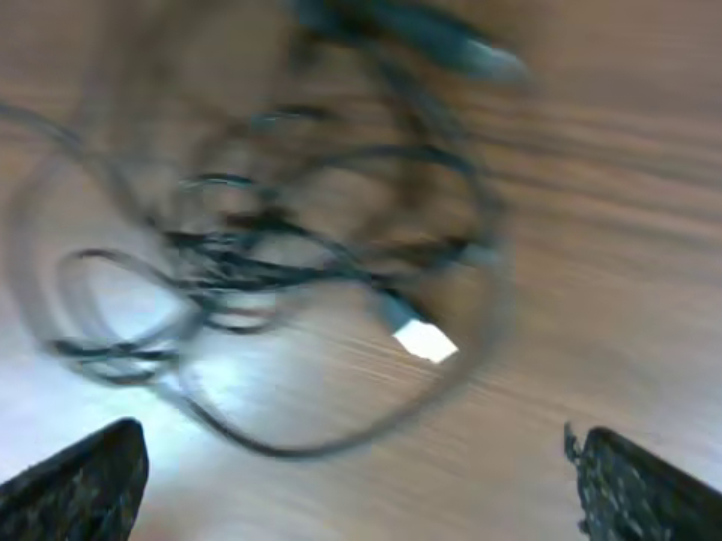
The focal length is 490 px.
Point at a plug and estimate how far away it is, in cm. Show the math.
Pixel: (426, 343)
Edge pixels: (381, 300), (444, 359)
Size in pixels = sqrt((444 - 381)^2 + (359 - 300)^2) = 86 px
Real size: about 3.6 cm
Depth = focal length * real size / size in pixels = 490 * 3.6 / 86 = 20.5 cm
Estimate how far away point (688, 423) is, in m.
0.17
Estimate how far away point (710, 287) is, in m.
0.16
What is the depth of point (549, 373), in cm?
18.3
